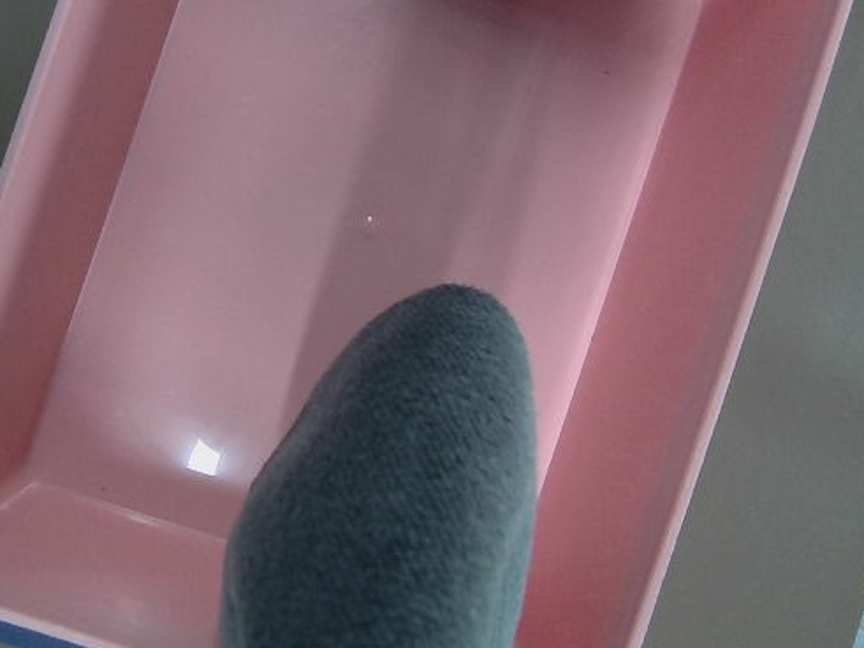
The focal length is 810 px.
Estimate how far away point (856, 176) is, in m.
0.373
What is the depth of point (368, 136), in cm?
36.2
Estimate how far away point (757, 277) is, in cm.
26.8
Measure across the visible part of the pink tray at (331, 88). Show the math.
True size ≈ 24.3 cm
Edge pixels: (25, 106), (740, 343)
Apparent size = √((740 − 25)² + (343 − 106)²) = 753 px
